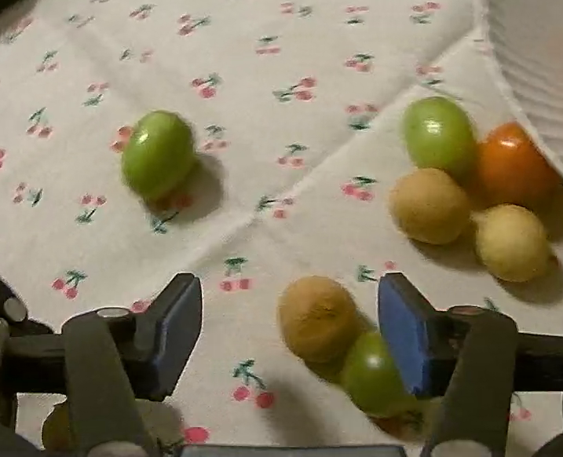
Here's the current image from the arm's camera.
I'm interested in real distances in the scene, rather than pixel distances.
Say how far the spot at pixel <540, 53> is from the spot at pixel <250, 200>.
13.2cm
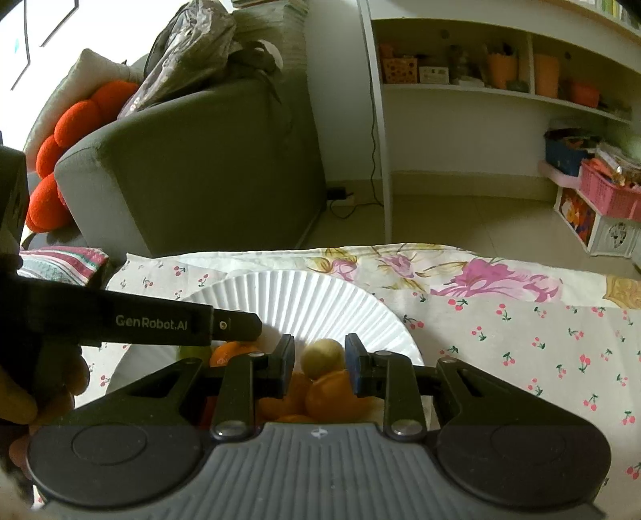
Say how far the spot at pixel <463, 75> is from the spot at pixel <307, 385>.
98.8cm
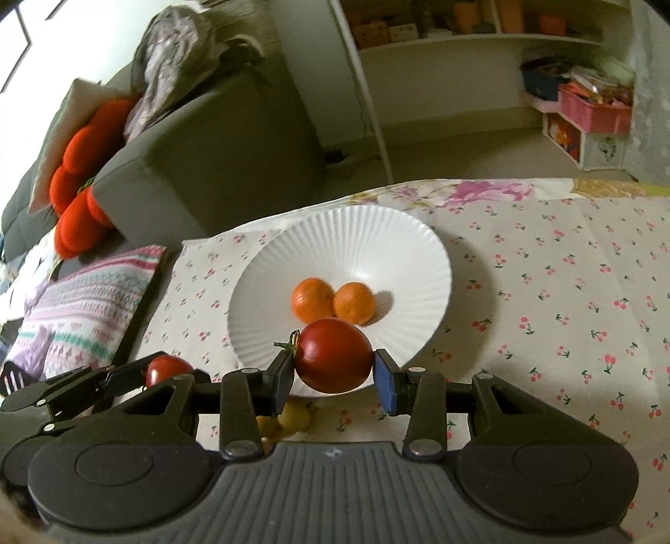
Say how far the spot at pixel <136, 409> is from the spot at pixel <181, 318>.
35.3cm
